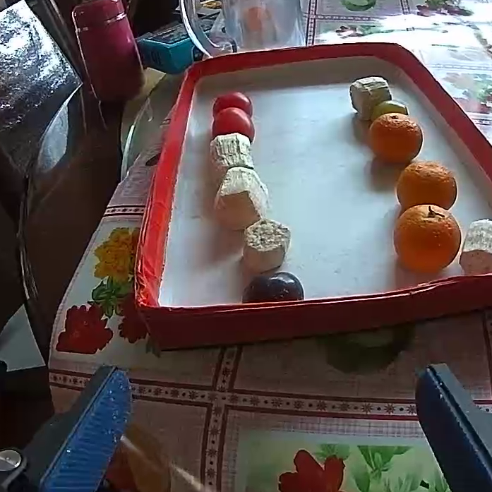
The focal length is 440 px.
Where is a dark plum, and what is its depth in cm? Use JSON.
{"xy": [273, 286], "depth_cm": 19.5}
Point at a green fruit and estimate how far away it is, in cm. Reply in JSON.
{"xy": [390, 108], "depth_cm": 29.7}
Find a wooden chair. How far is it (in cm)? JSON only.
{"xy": [12, 73], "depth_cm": 57.7}
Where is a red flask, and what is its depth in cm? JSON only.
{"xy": [107, 48], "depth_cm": 45.9}
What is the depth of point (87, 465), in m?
0.082
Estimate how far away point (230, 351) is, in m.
0.199
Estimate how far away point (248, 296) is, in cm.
20.2
